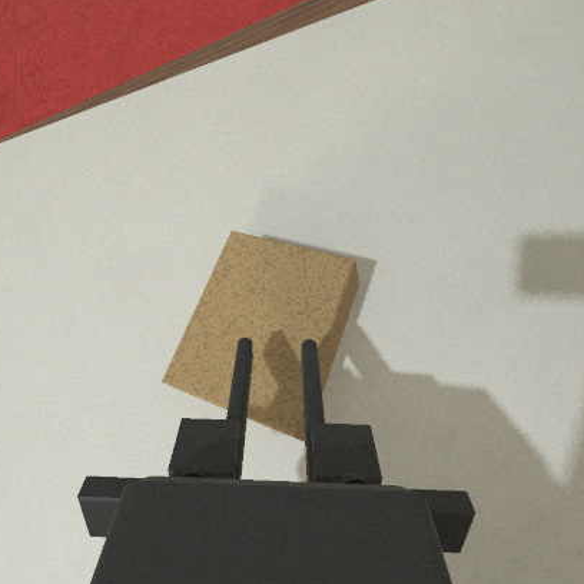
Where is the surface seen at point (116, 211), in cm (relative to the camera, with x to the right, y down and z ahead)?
(-10.4, -4.8, 25.0)

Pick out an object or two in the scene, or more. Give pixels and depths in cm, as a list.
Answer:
- box [276, 319]: 17.5 cm

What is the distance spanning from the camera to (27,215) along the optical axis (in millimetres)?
264

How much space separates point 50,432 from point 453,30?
305mm

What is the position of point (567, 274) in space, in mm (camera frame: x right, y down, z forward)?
(112, -8, 185)

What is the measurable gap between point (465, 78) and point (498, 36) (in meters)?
0.03

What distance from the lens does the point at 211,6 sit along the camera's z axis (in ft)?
4.60

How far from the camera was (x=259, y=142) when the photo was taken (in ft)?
0.81

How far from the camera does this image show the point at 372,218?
8.40 inches

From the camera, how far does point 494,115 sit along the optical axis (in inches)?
8.74

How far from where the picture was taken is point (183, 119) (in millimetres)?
268

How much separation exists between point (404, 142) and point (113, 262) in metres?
0.17

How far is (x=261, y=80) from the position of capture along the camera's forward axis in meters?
0.27

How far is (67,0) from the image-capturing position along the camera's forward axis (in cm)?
162.2
